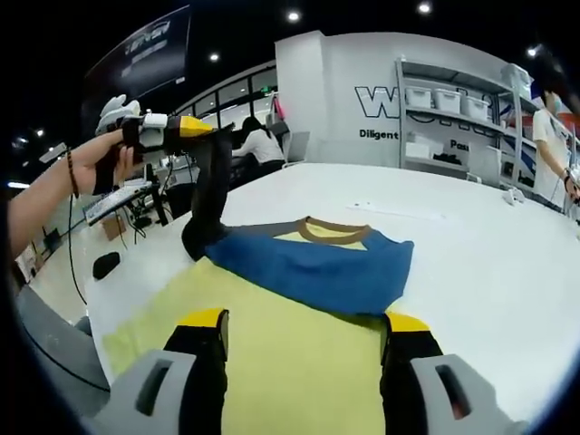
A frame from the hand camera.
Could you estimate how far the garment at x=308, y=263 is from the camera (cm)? around 27.1 cm
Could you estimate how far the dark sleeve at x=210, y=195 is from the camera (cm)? around 25.9 cm
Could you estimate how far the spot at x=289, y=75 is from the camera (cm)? around 202.7 cm
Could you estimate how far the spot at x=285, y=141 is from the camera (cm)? around 240.9 cm
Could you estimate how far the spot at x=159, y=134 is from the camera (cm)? around 16.2 cm
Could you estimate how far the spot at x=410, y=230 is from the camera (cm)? around 33.8 cm
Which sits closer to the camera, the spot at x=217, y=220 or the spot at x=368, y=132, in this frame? the spot at x=217, y=220
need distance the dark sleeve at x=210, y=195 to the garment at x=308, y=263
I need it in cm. around 17.5 cm
